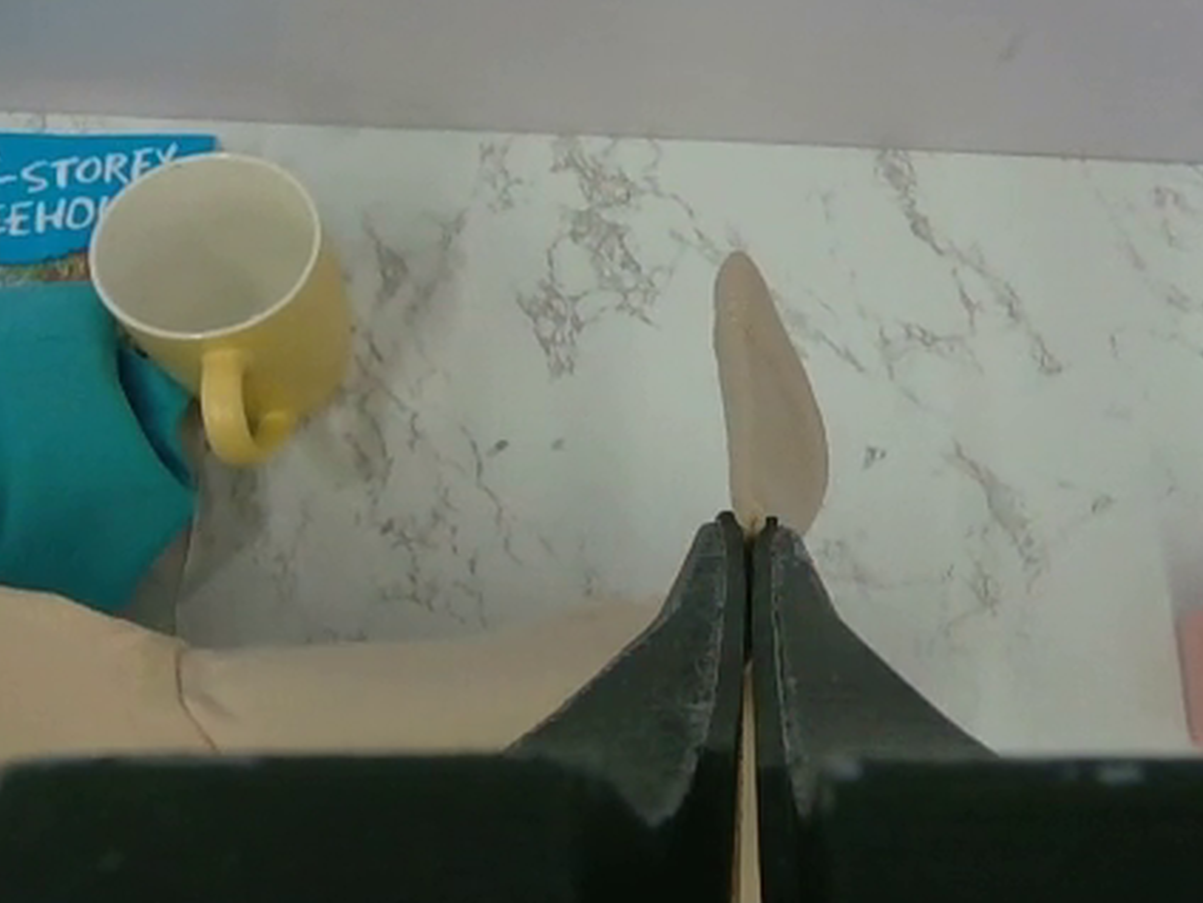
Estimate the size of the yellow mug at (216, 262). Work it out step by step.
Physical size ≈ 11.2 cm
Edges: (150, 173), (322, 403)
Size in pixels = √((322 - 150)² + (403 - 173)²) = 287 px
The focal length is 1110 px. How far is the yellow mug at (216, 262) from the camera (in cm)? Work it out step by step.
Distance from the camera = focal length · physical size / size in pixels = 1110 · 11.2 / 287 = 43.3 cm
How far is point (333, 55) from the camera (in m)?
0.508
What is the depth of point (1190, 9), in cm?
50.7
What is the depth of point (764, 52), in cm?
52.1
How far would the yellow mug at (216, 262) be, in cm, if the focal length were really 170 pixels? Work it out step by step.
Distance from the camera = focal length · physical size / size in pixels = 170 · 11.2 / 287 = 6.6 cm
